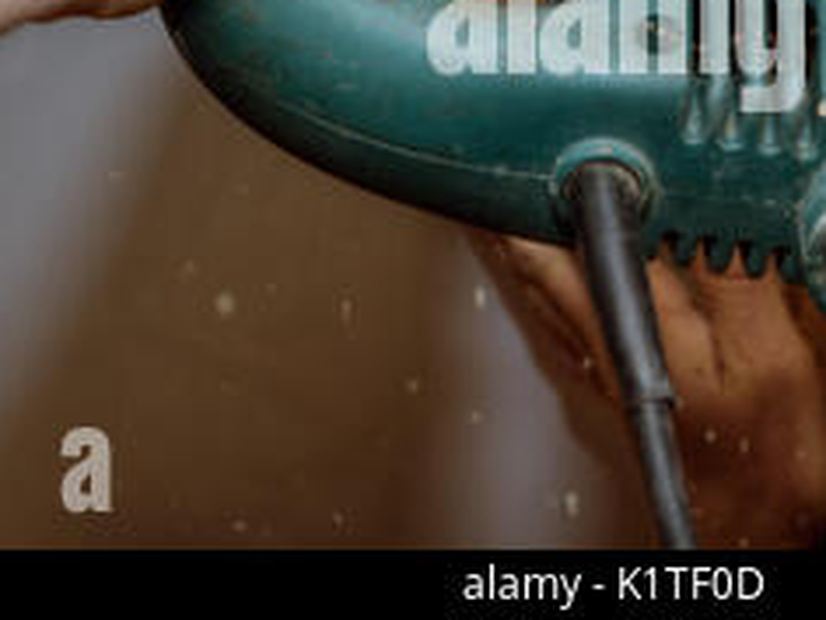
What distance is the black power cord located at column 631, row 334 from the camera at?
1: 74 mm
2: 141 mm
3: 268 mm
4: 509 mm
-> 4
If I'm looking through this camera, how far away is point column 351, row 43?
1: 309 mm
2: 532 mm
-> 2
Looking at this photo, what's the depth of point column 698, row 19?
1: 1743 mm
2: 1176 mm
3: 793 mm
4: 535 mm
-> 4
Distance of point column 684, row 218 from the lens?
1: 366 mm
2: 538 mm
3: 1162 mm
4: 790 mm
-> 2
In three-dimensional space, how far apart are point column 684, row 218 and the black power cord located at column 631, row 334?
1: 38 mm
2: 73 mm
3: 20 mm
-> 1
